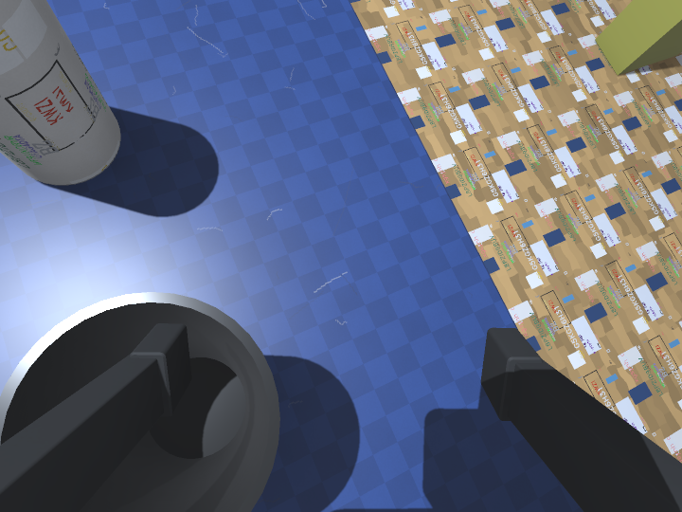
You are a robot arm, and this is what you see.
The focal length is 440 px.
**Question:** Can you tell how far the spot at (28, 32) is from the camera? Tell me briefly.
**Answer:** Roughly 14.8cm.

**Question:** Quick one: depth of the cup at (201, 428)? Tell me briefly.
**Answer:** Close to 20.4cm.

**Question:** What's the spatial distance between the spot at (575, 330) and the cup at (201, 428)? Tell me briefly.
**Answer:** Roughly 97.0cm.

